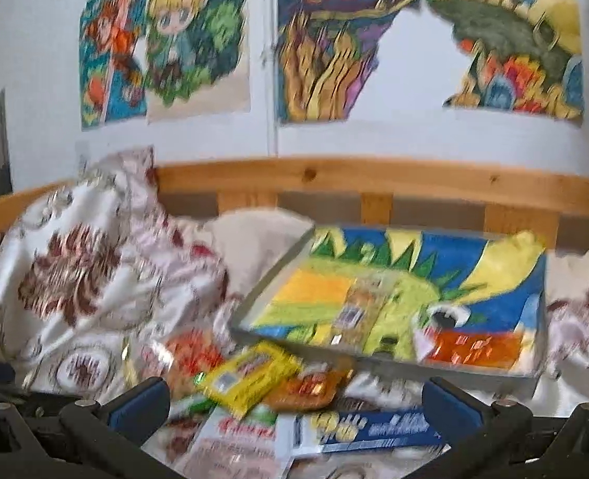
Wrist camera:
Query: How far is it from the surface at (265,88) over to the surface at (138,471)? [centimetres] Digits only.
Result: 68.8
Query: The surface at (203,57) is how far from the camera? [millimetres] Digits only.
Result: 695
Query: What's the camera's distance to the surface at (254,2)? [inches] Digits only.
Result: 24.7
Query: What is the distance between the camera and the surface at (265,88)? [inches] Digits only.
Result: 26.3
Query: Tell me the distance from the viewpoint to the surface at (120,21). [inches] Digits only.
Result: 29.5
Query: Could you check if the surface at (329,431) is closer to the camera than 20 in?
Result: yep
